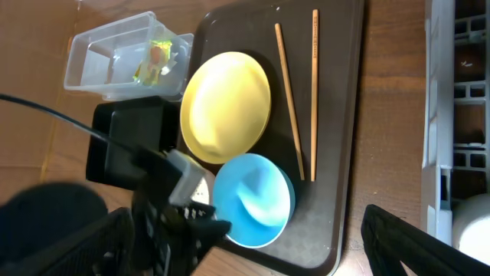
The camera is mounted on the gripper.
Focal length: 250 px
[request] Seen from the wrist camera, if a straight sideways move brings the gripper against the yellow-green wrapper, which side of the yellow-green wrapper, left or right, gets touched? Return JSON.
[reply] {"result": "right"}
[request] To open up the sideways distance to the yellow-green wrapper, should the arm shift right or left as seen by the wrist camera? Return JSON.
[reply] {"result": "right"}
